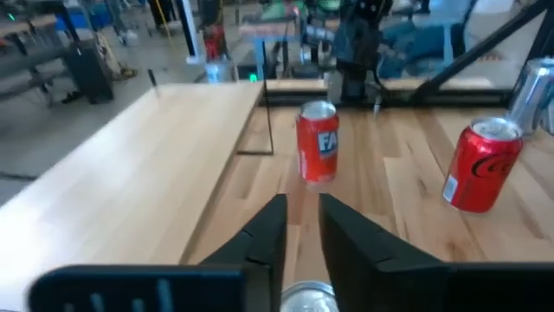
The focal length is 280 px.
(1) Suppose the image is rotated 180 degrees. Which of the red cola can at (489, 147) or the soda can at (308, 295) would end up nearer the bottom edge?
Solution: The red cola can.
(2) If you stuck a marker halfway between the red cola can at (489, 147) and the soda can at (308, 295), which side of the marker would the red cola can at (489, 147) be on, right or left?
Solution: Right.
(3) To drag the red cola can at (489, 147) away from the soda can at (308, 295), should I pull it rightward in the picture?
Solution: Yes.
